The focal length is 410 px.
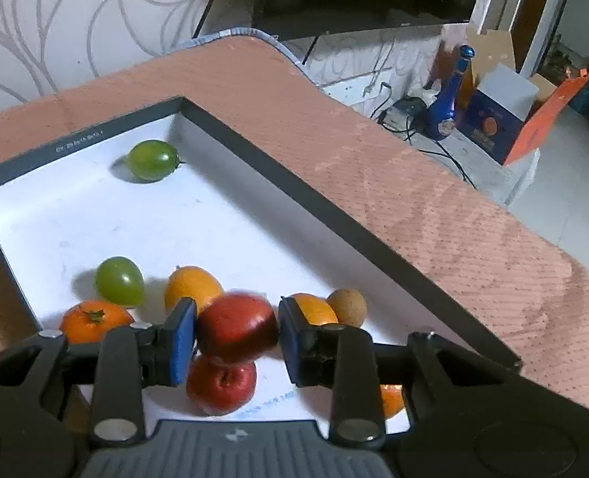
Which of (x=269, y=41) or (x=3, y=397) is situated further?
(x=269, y=41)

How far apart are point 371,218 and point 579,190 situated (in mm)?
2451

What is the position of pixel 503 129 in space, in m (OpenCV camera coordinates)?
(0.681, -0.335, 1.163)

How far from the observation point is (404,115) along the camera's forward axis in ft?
3.85

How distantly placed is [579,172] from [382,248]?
2798 mm

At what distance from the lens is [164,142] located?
0.28m

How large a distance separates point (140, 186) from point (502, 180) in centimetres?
117.2

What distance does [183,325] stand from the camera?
0.12m

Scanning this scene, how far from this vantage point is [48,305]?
0.649 ft

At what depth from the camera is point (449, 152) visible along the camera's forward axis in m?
1.18

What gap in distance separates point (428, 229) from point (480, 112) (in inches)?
43.53

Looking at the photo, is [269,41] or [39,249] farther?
[269,41]

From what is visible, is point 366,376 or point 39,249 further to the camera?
point 39,249

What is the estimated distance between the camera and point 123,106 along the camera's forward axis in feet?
1.15

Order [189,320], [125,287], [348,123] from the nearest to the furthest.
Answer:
[189,320]
[125,287]
[348,123]

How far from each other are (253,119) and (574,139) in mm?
3269

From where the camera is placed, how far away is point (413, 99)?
122.7 cm

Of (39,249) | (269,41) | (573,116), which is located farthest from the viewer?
(573,116)

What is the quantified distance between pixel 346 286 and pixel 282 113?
214 mm

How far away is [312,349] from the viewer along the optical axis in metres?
0.11

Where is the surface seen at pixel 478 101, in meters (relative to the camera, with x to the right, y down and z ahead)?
(0.618, -0.436, 1.200)

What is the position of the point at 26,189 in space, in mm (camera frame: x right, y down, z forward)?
(-177, -32, 230)

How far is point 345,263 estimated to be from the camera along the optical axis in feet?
0.83
